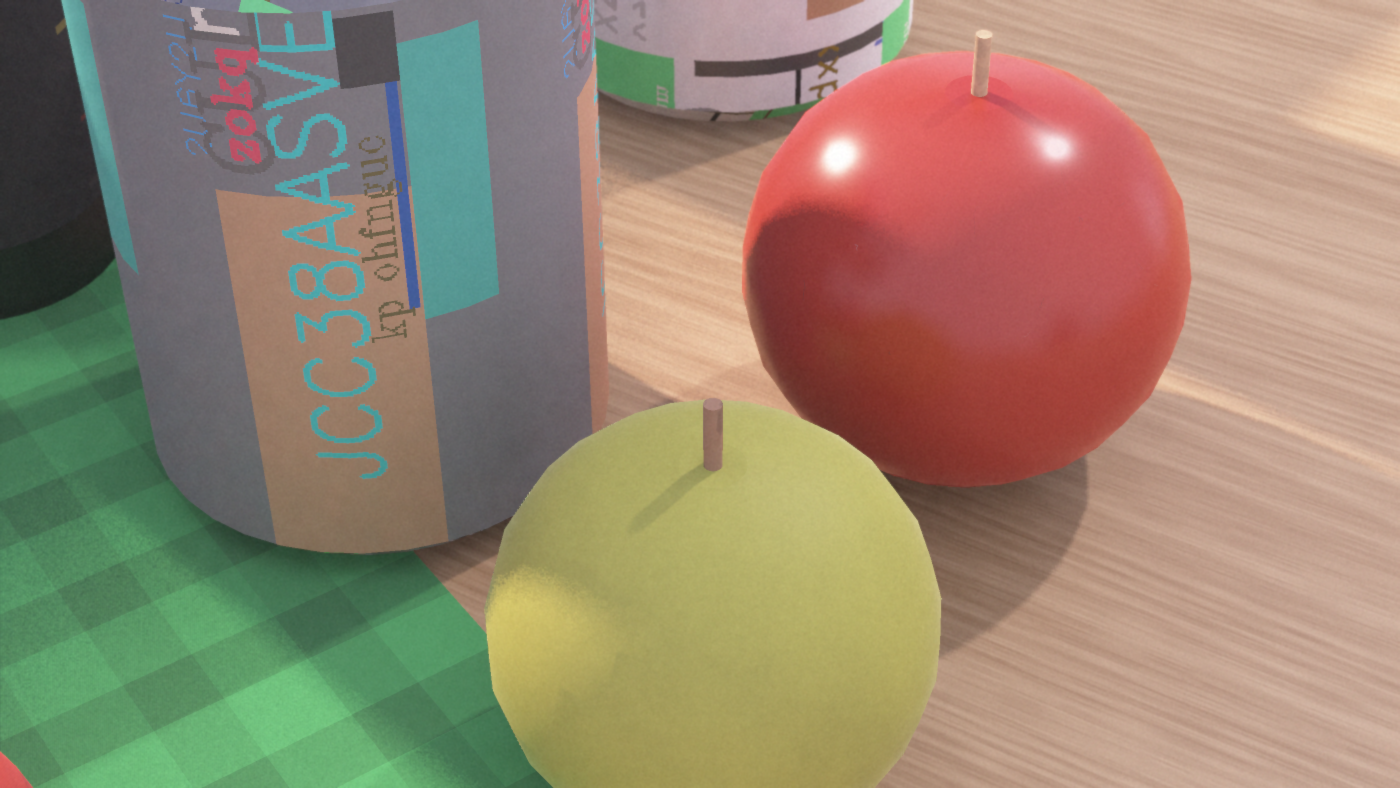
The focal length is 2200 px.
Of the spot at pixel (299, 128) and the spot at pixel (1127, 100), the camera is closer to the spot at pixel (299, 128).
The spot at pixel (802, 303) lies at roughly 33.6 centimeters from the camera.
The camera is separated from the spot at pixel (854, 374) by 33.3 centimeters.
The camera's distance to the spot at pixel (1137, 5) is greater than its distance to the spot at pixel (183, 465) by 14.2 centimeters.
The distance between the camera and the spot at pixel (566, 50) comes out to 31.5 centimeters.
